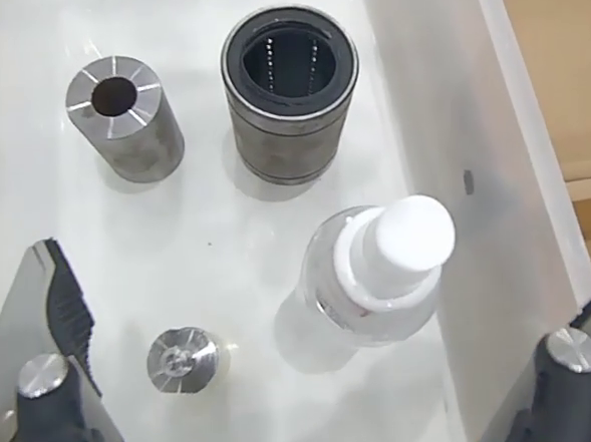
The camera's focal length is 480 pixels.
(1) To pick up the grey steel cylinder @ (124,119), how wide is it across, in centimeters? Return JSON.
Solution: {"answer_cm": 3.6}
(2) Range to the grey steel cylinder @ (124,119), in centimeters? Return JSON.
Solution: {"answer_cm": 18.9}
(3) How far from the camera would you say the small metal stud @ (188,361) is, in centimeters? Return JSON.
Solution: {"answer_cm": 16.6}
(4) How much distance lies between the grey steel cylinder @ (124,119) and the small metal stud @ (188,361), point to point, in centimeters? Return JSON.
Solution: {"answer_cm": 9.6}
